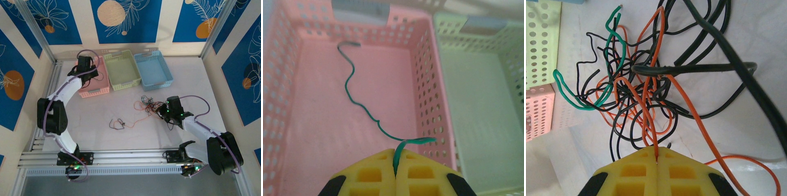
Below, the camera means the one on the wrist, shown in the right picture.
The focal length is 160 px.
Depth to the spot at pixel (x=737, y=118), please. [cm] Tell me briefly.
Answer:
Looks like 10.1 cm.
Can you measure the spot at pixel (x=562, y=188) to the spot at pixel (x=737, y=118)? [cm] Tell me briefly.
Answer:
Roughly 70.4 cm.
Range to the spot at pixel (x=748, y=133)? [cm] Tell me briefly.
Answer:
Around 9.9 cm.
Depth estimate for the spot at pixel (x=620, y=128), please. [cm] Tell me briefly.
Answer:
The spot at pixel (x=620, y=128) sits about 20.1 cm away.
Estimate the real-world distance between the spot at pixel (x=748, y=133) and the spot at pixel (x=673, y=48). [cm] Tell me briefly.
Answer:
It's about 7.8 cm.
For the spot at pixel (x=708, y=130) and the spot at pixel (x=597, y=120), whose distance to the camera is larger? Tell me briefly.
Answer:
The spot at pixel (x=597, y=120) lies farther out.
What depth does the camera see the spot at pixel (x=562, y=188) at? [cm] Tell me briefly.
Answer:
58.7 cm from the camera.
